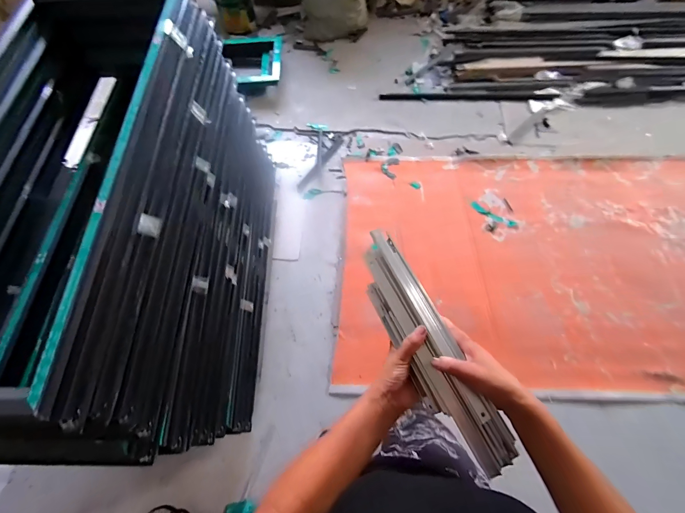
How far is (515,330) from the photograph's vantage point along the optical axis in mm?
1506

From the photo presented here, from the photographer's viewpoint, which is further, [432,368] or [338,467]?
[432,368]

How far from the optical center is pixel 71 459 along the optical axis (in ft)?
2.432

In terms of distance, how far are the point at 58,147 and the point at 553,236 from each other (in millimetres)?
2319

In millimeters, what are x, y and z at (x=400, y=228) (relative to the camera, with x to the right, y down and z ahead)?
(329, -160, 1737)

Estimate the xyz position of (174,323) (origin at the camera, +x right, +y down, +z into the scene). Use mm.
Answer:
(-454, 182, 830)

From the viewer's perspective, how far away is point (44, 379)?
51.8cm

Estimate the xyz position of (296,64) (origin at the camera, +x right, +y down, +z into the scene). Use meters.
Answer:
(-0.350, -1.467, 2.349)

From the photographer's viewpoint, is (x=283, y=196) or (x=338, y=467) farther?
(x=283, y=196)

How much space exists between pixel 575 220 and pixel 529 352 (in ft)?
3.186

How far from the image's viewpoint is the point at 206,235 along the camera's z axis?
103.4 cm

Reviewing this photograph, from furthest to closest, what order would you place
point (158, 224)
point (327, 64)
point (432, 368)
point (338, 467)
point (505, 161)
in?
point (327, 64) > point (505, 161) > point (158, 224) > point (432, 368) > point (338, 467)

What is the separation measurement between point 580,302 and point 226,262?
1.660m

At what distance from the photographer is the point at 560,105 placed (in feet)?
7.394

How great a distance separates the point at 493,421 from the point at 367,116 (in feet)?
7.393

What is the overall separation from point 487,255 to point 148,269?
5.150 ft

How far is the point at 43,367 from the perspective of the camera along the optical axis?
0.520m

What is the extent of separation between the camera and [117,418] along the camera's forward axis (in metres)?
0.657

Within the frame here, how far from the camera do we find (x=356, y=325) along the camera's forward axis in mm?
1486

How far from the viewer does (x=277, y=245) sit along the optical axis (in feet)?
5.561

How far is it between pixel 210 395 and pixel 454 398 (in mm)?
889

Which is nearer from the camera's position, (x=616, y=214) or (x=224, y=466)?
(x=224, y=466)

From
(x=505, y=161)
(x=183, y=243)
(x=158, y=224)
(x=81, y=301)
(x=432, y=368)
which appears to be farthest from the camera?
(x=505, y=161)
